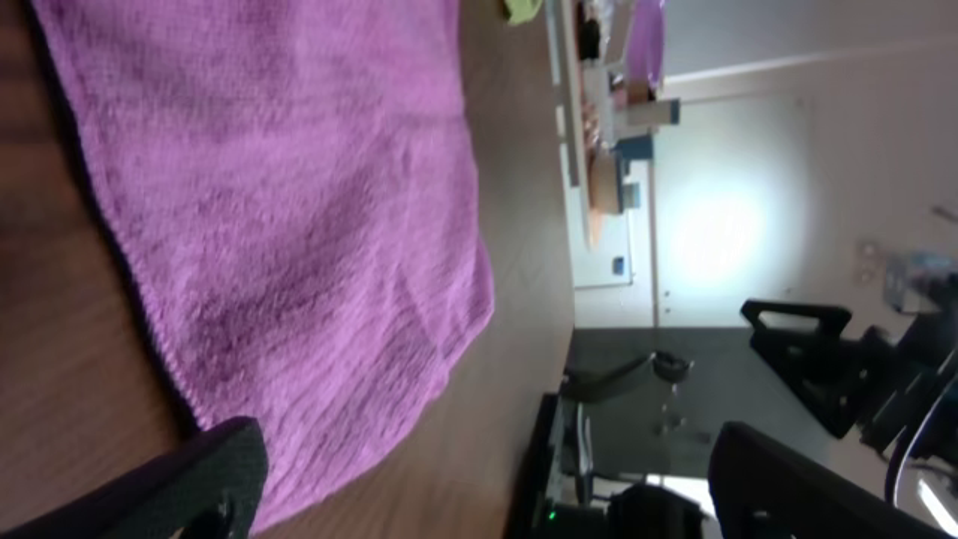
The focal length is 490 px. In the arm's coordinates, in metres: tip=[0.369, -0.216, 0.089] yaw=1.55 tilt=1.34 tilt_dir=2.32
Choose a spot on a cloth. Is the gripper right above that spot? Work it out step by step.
Cloth: pixel (274, 129)
Where the gripper would land: (111, 430)
Error right in the image: about 0.030 m
Error up in the image: about 0.106 m
Image right, in the arm's axes = (cos(yaw), sin(yaw)) = (cos(1.55), sin(1.55)) = (0.021, 1.000)
Image up, in the arm's axes = (-sin(yaw), cos(yaw)) = (-1.000, 0.021)
Move = error right * image right + error up * image up = 0.030 * (0.021, 1.000) + 0.106 * (-1.000, 0.021) = (-0.105, 0.032) m
Goal = tip + move = (0.369, -0.216) + (-0.105, 0.032) = (0.264, -0.184) m
Distance to move = sqrt((-0.105)^2 + 0.032^2) = 0.110 m
Lined up (within 0.02 m)? 0.110 >= 0.02, so no
